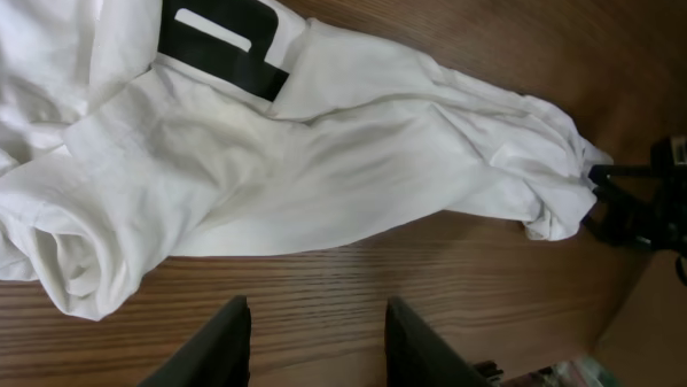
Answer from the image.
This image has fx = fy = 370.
What left-right and up-down translation of the end effector aligns it with the white garment near 130,164, leaving depth alone? Report lengths in cm. Round it.
=> left 9 and up 0
The white garment near 130,164: how far in front of the fingers, along the direction the hand points? Report lengths in cm. Round it.
=> 9
